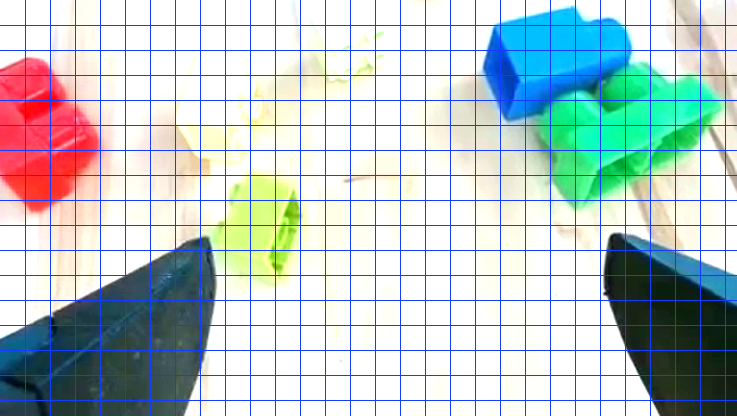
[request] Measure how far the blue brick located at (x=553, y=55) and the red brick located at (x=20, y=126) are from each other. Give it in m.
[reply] 0.218 m
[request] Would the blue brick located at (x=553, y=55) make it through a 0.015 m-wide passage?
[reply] No
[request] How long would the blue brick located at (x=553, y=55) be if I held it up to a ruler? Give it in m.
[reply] 0.062 m
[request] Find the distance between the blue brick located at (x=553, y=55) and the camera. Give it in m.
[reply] 0.238 m
